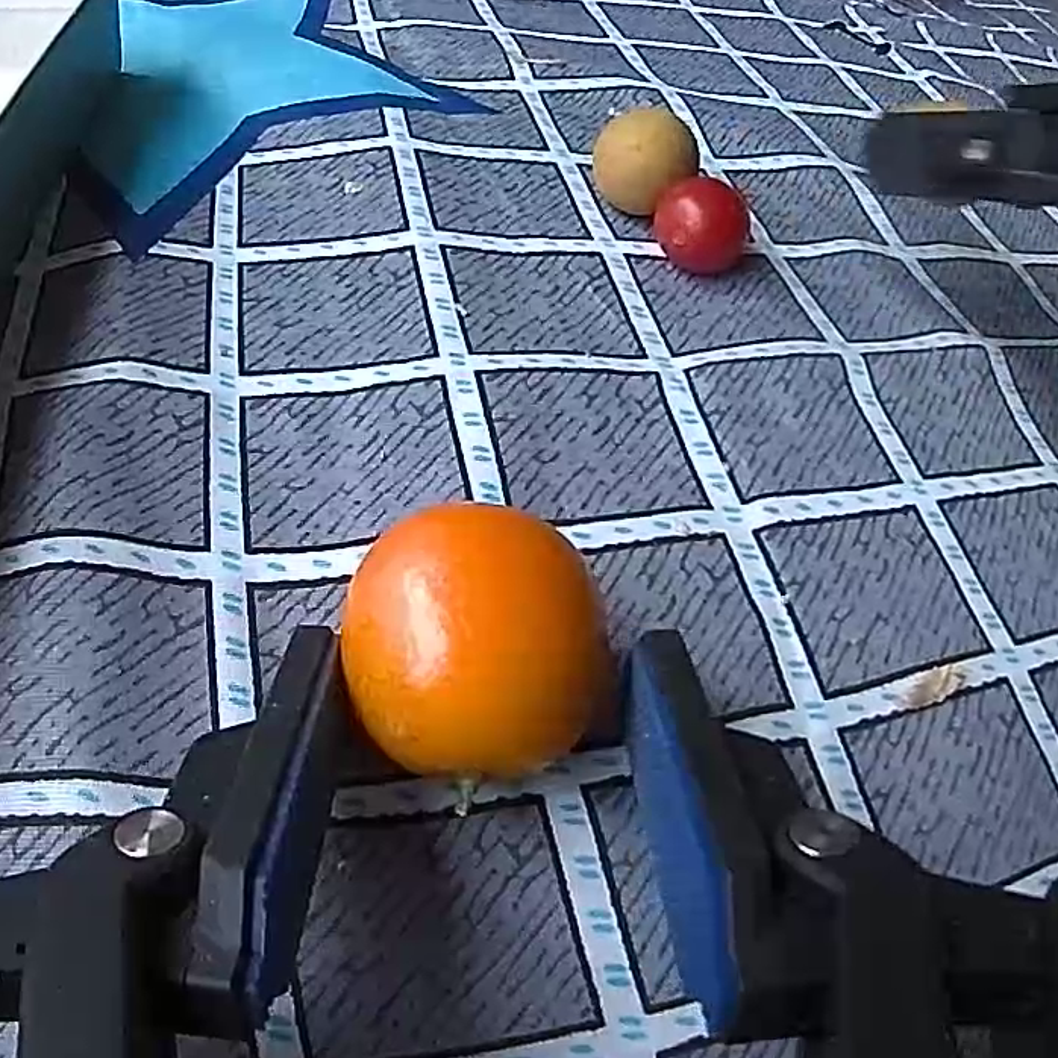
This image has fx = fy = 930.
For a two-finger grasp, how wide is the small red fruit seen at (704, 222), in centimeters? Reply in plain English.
Side to side, the width of the small red fruit seen at (704, 222) is about 2.1 centimeters.
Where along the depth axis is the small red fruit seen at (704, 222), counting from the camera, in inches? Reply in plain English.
Seen from the camera, the small red fruit seen at (704, 222) lies at a depth of 7.8 inches.
